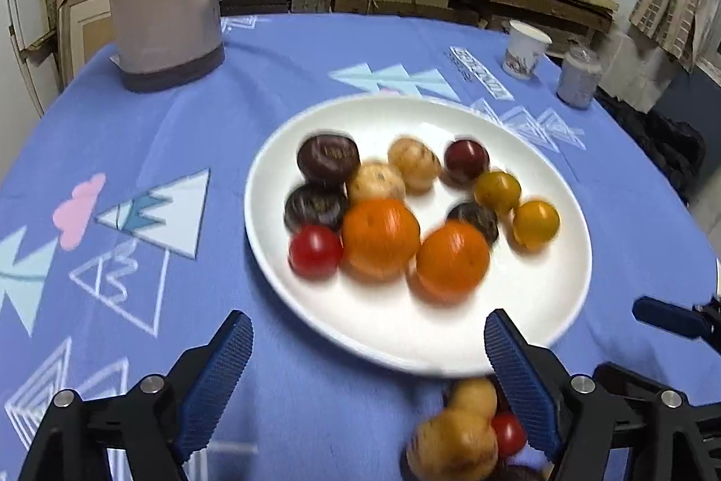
[request] If a point cloud filter discards everything beyond a cutoff distance, which of the red tomato at (316, 248) or the paper cup could survive while the other is cut?
Options: the red tomato | the paper cup
[reply] the red tomato
[request] If someone pokes the right side of the paper cup from the camera's perspective, does it slide closer or farther with respect to the dark purple fruit at (328, 160)?
Options: closer | farther
[reply] closer
[request] Would a hand coming straight in from the left edge of the frame pass the dark purple fruit at (328, 160)'s horizontal position before reaching the paper cup's?
Options: no | yes
[reply] yes
[request] Under the convention that brightness falls off with distance from the lens in a depth image, which object shows up more dimly, the paper cup or the dark purple fruit at (328, 160)?
Options: the paper cup | the dark purple fruit
[reply] the paper cup
